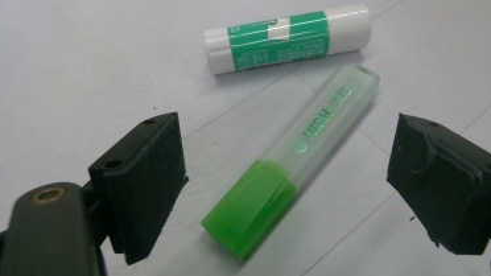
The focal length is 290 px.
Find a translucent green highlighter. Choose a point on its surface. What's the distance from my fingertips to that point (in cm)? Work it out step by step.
Where the fingertips would meet: at (280, 146), depth ≈ 10.8 cm
Translucent green highlighter: at (243, 217), depth ≈ 12.1 cm
Ahead = object depth - fingertip depth = 12.1 - 10.8 = 1.3 cm
Right of the fingertips ≈ -1.5 cm
Down from the fingertips ≈ 2.9 cm
Distance = sqrt(ahead^2 + right^2 + down^2) = sqrt(1.3^2 + (-1.5)^2 + 2.9^2) = 3.5 cm
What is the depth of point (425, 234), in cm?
12.7
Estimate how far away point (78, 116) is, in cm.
16.9
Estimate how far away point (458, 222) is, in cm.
7.4
